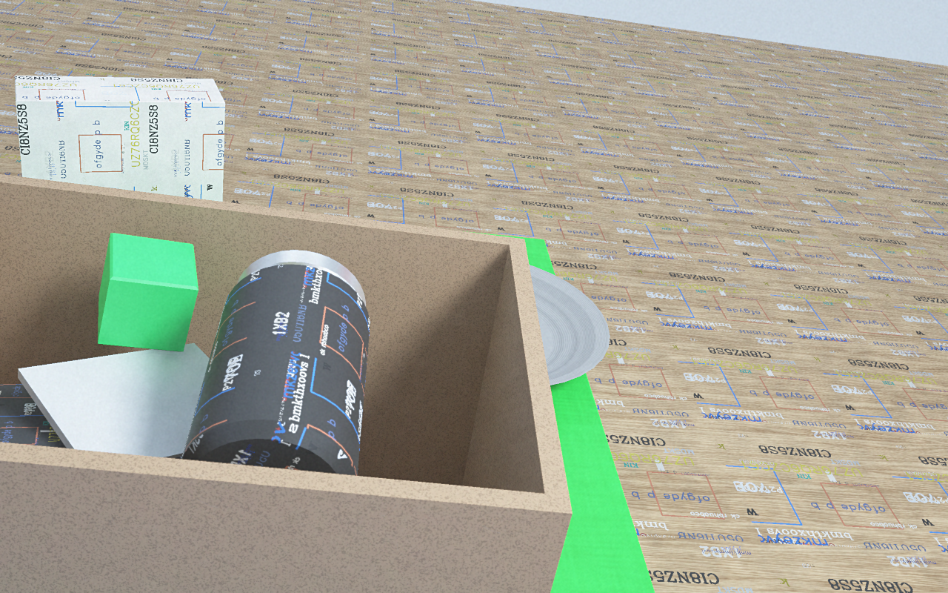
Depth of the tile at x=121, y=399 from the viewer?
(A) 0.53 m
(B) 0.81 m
(A) 0.53 m
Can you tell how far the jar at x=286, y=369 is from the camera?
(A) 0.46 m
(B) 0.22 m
(A) 0.46 m
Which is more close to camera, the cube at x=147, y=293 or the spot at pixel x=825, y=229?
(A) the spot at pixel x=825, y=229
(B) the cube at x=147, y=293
(B) the cube at x=147, y=293
